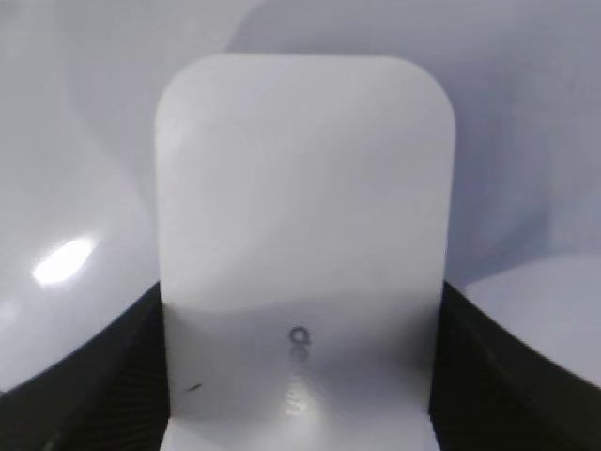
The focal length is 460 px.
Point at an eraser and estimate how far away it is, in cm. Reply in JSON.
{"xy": [300, 236], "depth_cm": 9.7}
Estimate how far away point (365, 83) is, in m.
0.09
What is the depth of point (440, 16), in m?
0.13
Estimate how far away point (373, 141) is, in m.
0.09
